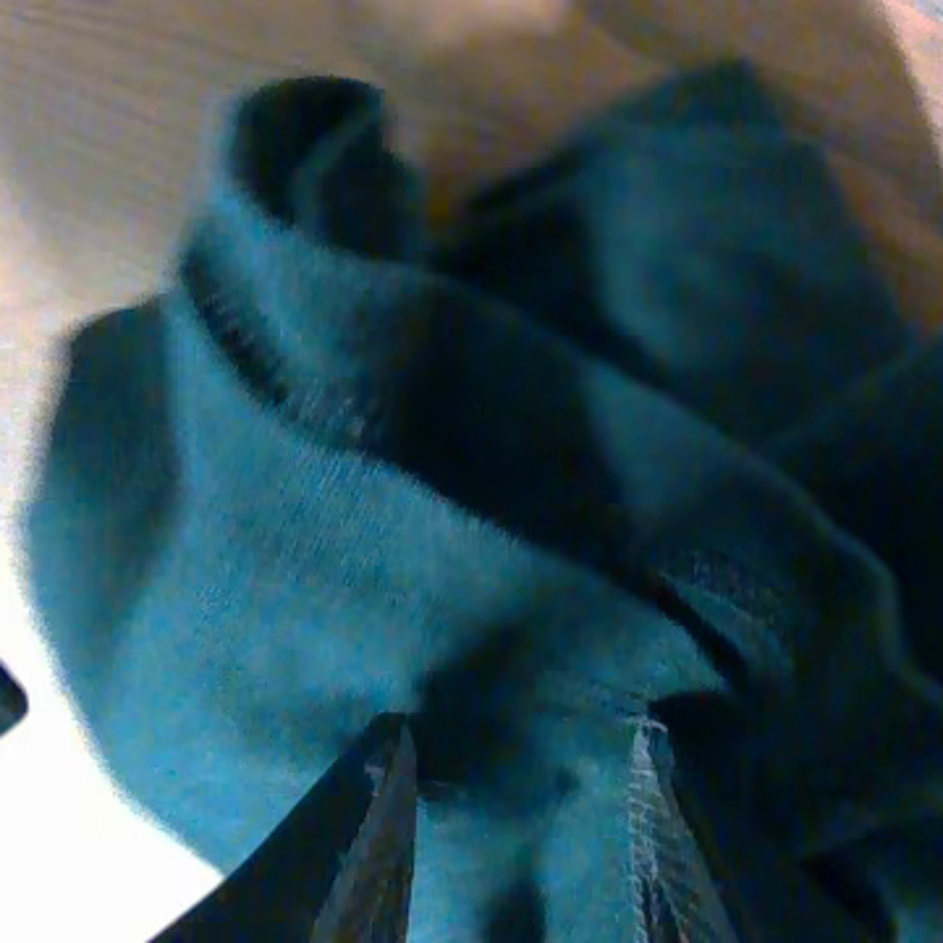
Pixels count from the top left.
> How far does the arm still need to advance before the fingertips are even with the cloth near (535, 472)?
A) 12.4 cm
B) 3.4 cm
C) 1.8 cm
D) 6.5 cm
C
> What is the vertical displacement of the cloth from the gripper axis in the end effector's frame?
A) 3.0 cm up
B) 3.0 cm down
A
